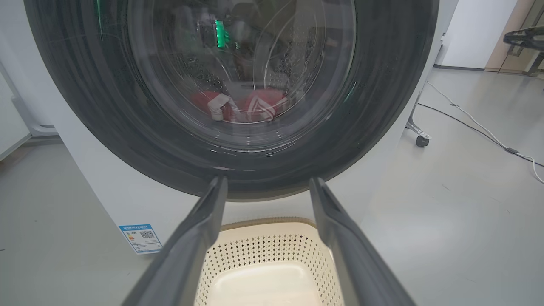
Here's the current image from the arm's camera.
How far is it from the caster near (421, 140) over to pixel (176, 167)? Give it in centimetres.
114.1

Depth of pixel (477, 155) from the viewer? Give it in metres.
0.982

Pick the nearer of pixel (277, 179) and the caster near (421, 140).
pixel (277, 179)

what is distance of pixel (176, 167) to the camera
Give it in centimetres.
32.5

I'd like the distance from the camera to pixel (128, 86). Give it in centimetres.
27.0

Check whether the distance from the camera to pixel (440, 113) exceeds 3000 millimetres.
no

